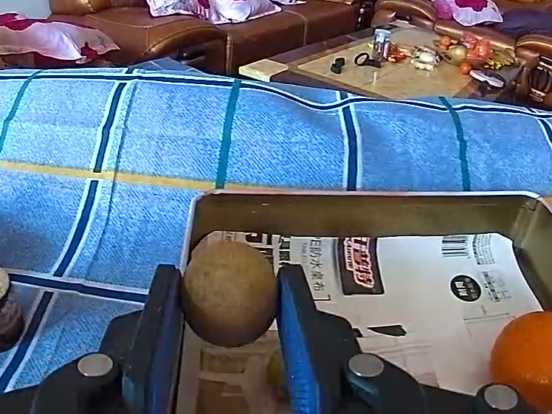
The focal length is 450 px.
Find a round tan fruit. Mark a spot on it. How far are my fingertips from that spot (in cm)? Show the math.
Where the fingertips would meet: pixel (227, 285), depth ≈ 12.9 cm
Round tan fruit: pixel (229, 297), depth ≈ 10.6 cm
Ahead = object depth − fingertip depth = 10.6 − 12.9 = -2.3 cm
Right of the fingertips ≈ 0.0 cm
Down from the fingertips ≈ -0.3 cm
Straight-line distance = √(ahead² + right² + down²) = √((-2.3)² + 0.0² + (-0.3)²) = 2.3 cm
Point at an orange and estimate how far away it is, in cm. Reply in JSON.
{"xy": [537, 360], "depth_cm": 13.9}
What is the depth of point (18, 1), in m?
2.161
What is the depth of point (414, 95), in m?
1.348
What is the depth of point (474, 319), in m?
0.198
